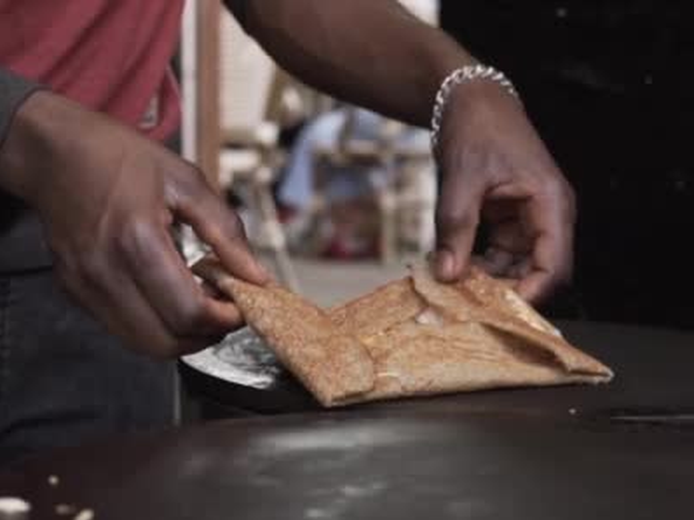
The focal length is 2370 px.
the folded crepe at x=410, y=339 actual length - 28 centimeters
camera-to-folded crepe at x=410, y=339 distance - 157 centimeters
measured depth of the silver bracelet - 170 centimeters
